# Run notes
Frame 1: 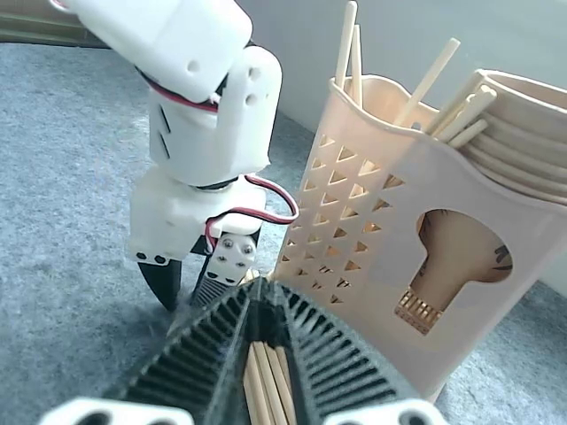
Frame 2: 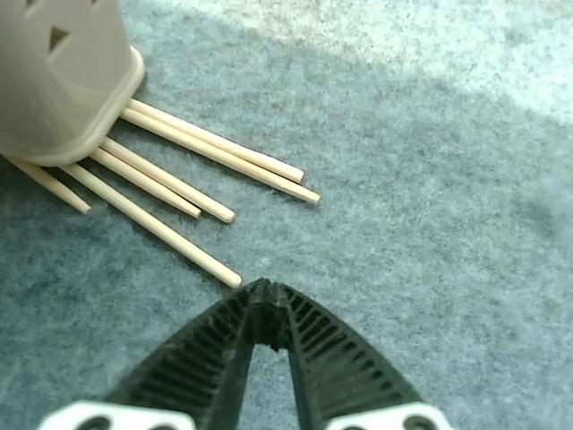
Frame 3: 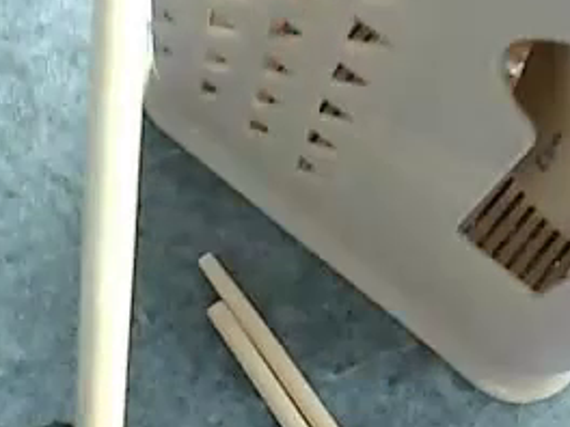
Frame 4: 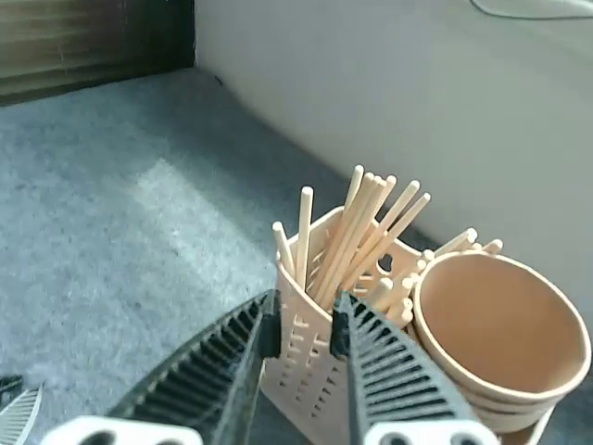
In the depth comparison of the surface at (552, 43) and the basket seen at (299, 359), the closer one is the basket seen at (299, 359).
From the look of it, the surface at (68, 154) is 0.487 meters from the camera.
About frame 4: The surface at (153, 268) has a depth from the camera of 0.394 meters.
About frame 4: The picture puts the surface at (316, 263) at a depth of 0.261 meters.
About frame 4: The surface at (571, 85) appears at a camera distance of 0.323 meters.
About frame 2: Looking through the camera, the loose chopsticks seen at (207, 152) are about 0.179 meters away.
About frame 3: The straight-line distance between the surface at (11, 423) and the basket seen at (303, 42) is 0.123 meters.
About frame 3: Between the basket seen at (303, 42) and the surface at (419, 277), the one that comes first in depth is the basket seen at (303, 42).
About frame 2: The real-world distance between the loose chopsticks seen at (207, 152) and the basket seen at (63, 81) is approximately 0.060 meters.
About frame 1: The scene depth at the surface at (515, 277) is 0.190 meters.
